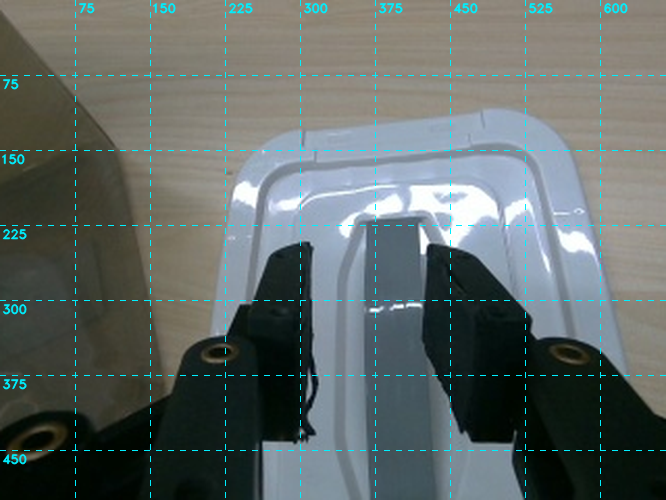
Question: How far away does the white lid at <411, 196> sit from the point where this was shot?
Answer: 222 mm

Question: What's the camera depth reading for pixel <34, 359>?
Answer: 118 mm

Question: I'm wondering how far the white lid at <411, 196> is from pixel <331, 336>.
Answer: 78 mm

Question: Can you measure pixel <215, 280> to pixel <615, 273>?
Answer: 185 mm

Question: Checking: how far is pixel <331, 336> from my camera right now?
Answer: 204 mm

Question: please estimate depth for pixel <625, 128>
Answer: 219 mm

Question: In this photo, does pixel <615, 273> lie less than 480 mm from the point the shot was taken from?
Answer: yes

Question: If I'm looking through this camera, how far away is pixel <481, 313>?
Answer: 74 mm

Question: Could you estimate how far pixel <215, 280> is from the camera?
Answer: 231 mm

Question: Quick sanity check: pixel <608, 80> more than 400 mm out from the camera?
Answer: no

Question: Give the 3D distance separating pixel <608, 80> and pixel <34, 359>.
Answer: 272 mm

